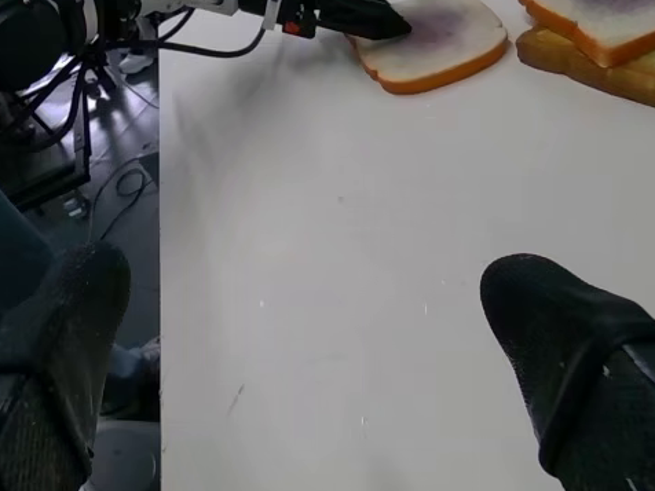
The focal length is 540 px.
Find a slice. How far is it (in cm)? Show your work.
Position in the image: (457, 40)
Edges: (366, 70), (492, 12)
Size in the image = sqrt((492 - 366)^2 + (70 - 12)^2) = 139 px
Actual size ≈ 10.4 cm
Depth = focal length * actual size / size in the image = 540 * 10.4 / 139 = 40.4 cm
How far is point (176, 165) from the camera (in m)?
0.42
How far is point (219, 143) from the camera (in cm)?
42.1
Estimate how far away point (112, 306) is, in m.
0.10
